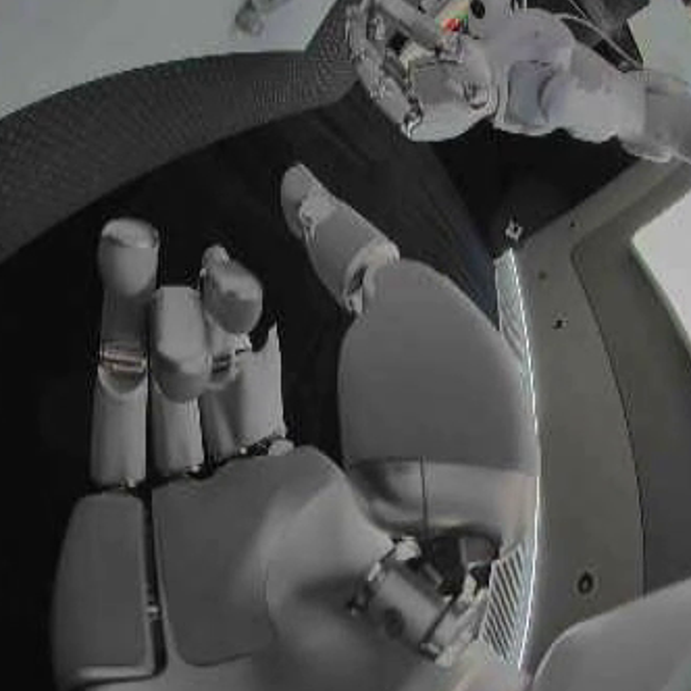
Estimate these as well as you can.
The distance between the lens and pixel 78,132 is 0.112 m.
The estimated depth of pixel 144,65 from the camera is 0.120 m.
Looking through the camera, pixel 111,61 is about 0.094 m away.
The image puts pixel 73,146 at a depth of 0.117 m.
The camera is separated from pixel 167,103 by 0.176 m.
